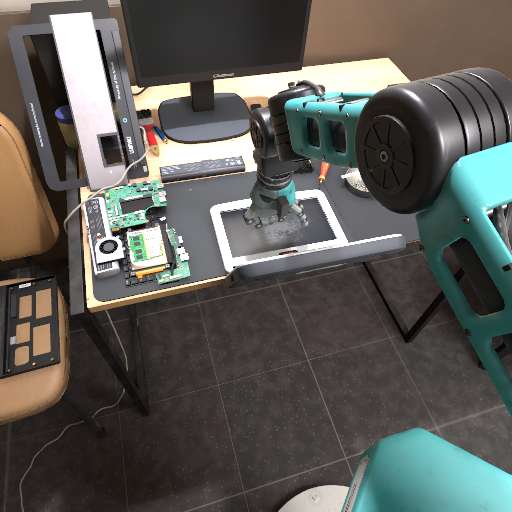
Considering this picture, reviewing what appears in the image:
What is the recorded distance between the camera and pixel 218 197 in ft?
2.964

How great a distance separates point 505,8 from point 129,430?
6.142 feet

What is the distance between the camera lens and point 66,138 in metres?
0.960

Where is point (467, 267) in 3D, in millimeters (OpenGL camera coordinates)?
(158, -9, -298)

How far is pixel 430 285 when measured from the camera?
1700 millimetres

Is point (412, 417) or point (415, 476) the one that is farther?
point (412, 417)

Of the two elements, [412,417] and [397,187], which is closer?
[397,187]

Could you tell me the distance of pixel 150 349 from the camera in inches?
57.90

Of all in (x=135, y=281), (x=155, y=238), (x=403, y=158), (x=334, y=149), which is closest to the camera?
(x=403, y=158)

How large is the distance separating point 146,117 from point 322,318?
97.9 cm

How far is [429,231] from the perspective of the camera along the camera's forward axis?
0.307m

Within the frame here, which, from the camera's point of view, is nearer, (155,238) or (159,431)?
(155,238)

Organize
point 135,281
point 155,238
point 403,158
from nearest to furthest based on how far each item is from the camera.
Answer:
point 403,158 < point 135,281 < point 155,238

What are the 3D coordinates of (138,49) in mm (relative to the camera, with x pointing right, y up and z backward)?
(-247, 435, -842)

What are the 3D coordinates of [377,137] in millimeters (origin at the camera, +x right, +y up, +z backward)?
(95, 93, -313)

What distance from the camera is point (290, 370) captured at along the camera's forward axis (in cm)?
145.0

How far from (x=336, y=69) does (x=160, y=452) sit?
133.6cm

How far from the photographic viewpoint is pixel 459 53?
1.428m

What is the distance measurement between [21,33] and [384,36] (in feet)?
3.416

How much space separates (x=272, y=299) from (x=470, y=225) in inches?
53.86

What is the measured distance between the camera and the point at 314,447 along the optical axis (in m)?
1.301

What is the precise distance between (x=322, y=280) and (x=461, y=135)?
4.704ft

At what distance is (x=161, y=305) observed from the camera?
1580 mm
